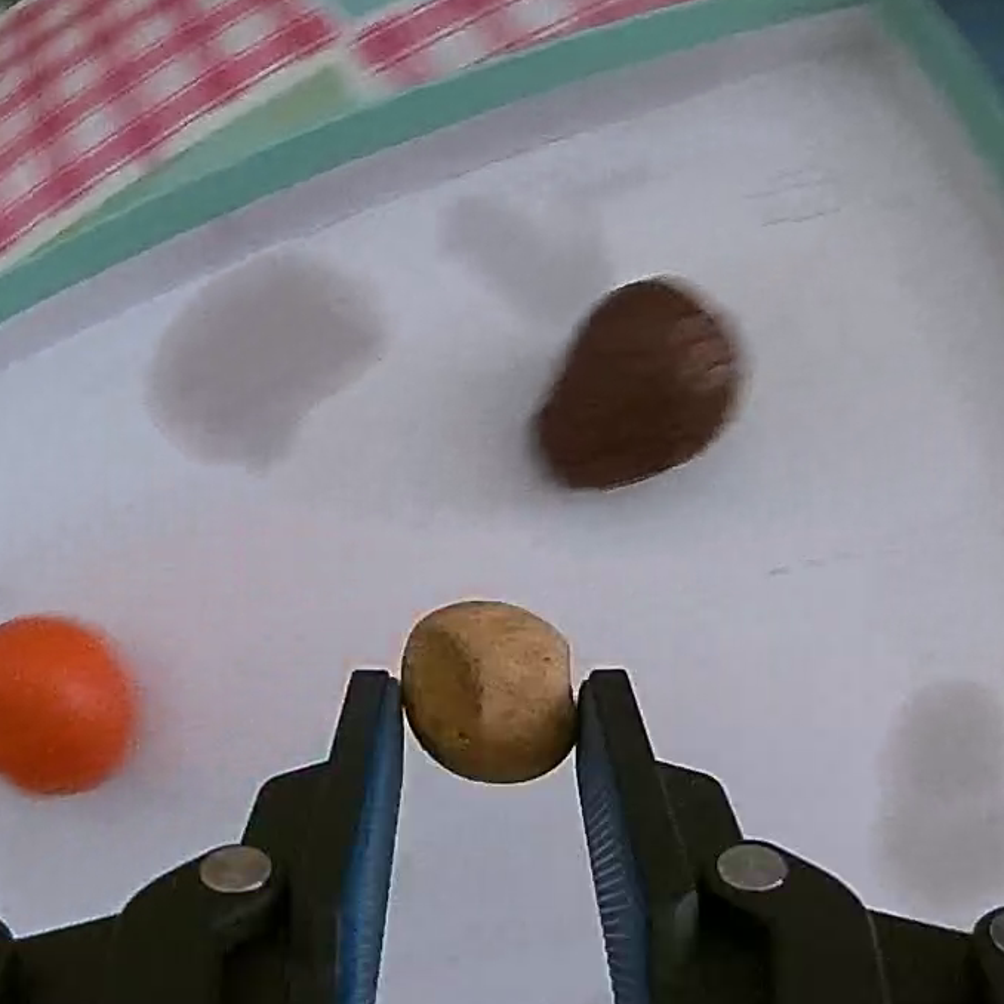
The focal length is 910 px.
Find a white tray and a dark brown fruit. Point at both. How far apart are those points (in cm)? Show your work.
White tray: pixel (939, 607), depth ≈ 17.2 cm
Dark brown fruit: pixel (650, 373), depth ≈ 16.4 cm
Difference in the image plane ≈ 8.0 cm
Depth difference = 17.2 - 16.4 = 0.8 cm
Total distance = √(difference in the image plane² + depth difference²) = √(8.0² + 0.8²) = 8.0 cm
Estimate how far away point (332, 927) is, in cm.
7.4
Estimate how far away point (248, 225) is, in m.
0.209
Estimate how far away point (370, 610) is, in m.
0.190
